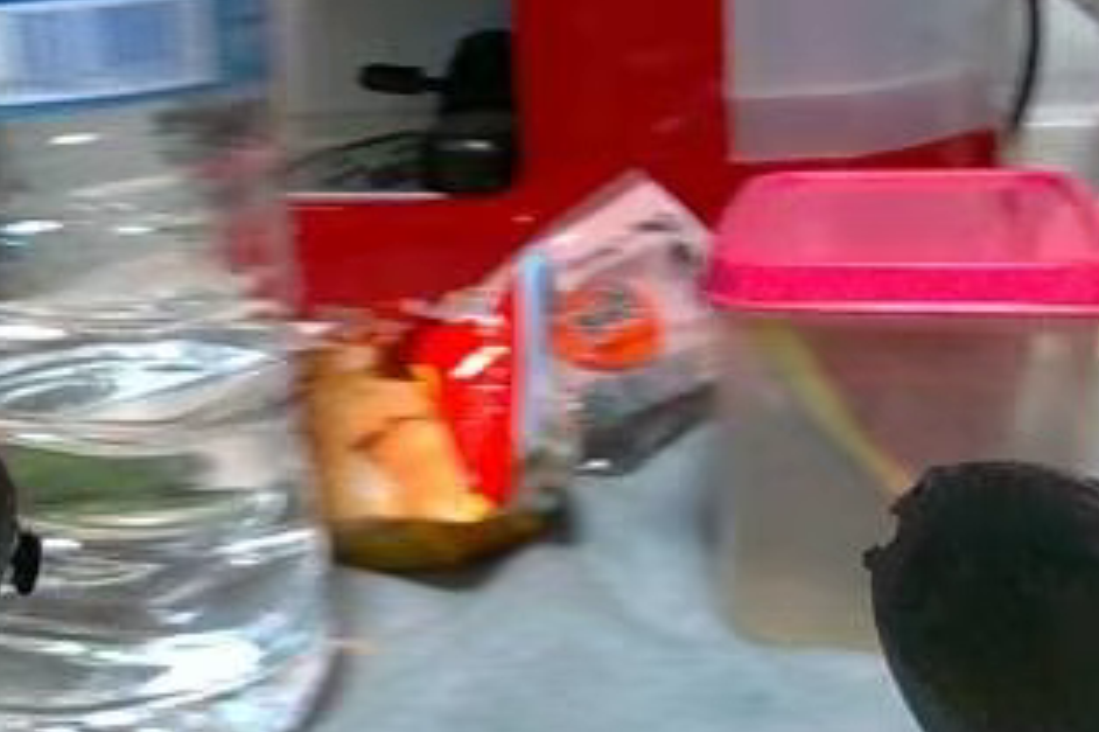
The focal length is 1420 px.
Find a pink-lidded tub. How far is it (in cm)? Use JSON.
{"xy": [915, 313], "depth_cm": 19.5}
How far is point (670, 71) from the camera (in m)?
0.404
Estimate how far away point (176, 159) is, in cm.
17.6
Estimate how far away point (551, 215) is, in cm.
42.8
